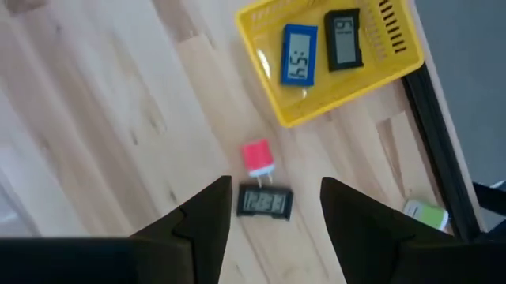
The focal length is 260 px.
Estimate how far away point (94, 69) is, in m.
0.267
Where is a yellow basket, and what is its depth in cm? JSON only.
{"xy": [392, 55], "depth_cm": 26.8}
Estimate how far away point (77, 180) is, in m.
0.278
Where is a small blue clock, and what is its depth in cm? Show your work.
Pixel: (299, 36)
Edges: (297, 84), (300, 25)
Apparent span = sqrt((300 - 297)^2 + (84 - 25)^2) = 59 px
True span: about 6.1 cm
Depth = focal length * true span / apparent span = 260 * 6.1 / 59 = 26.9 cm
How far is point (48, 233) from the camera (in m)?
0.282
